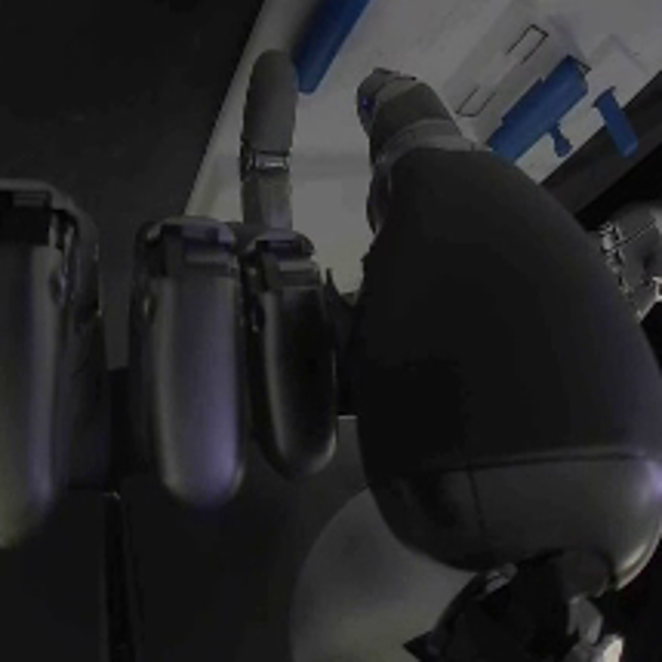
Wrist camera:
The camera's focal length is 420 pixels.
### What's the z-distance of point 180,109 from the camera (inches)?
Looks like 5.9 inches.

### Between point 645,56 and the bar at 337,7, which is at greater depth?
Point 645,56 is deeper.

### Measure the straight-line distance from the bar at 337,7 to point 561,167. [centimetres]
Approximately 39.6 centimetres.

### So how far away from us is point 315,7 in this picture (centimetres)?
Around 11.9 centimetres.

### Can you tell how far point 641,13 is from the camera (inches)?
The camera is 7.6 inches from point 641,13.

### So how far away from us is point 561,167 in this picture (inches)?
Around 15.8 inches.

